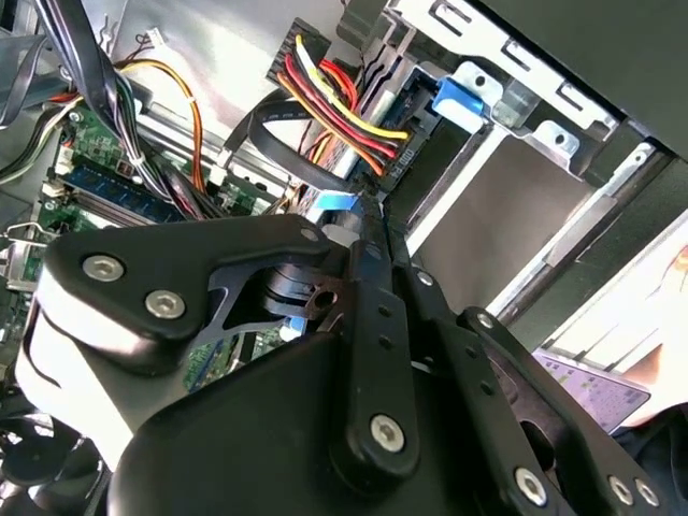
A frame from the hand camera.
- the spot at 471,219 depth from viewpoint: 0.257 meters
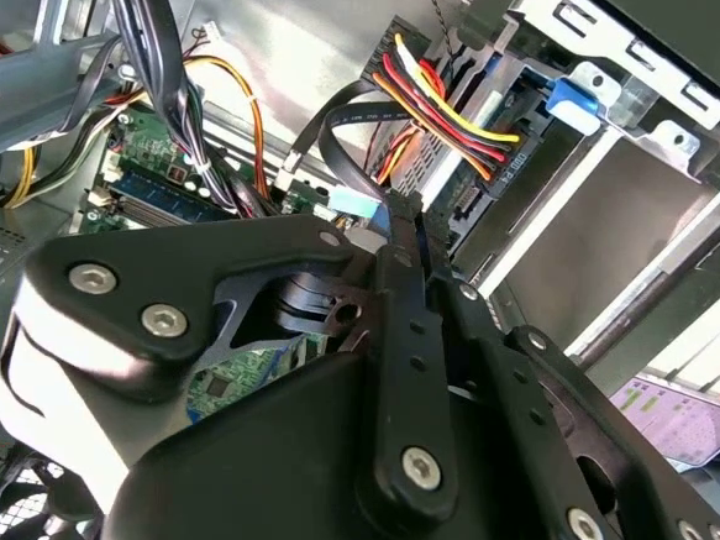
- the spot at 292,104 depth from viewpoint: 0.302 meters
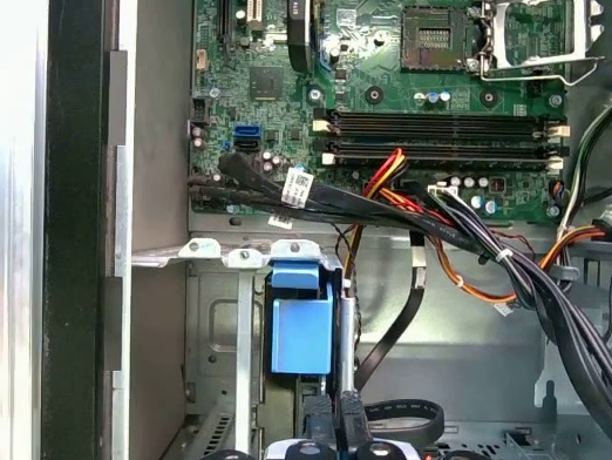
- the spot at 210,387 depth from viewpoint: 0.319 meters
